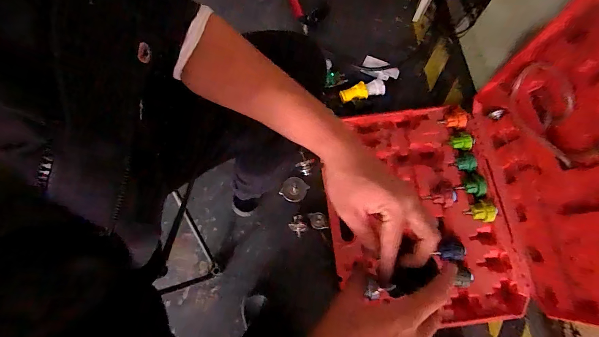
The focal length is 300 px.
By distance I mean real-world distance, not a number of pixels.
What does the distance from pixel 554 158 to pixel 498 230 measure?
22.1 centimetres

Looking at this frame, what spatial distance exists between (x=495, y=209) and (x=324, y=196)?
1.451ft

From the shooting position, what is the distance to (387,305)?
0.877 ft

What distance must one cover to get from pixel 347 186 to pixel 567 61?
0.609m

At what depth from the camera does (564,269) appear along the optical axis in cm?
66.6

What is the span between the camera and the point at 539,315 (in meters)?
0.776

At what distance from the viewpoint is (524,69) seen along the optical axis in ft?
2.278

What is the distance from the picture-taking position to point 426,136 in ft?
2.852

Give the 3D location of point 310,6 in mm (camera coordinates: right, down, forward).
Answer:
(41, -609, 1140)

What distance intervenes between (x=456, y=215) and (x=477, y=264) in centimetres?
13.1

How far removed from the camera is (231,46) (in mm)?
343

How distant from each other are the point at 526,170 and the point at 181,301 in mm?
922

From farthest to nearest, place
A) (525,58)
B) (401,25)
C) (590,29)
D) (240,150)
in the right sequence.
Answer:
(401,25), (525,58), (590,29), (240,150)

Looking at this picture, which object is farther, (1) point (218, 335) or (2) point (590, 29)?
(1) point (218, 335)

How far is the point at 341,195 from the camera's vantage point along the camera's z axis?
29.7 cm

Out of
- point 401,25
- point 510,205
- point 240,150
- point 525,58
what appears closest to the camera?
point 240,150

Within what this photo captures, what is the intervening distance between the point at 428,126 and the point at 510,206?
29.2 cm

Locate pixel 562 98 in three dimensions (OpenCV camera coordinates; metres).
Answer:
(0.542, -0.145, 0.625)

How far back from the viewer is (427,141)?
0.867 metres

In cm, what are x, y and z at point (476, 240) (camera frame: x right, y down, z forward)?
(46.1, 18.7, 78.6)

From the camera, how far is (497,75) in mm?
778

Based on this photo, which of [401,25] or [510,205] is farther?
[401,25]

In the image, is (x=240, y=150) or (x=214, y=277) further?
(x=214, y=277)
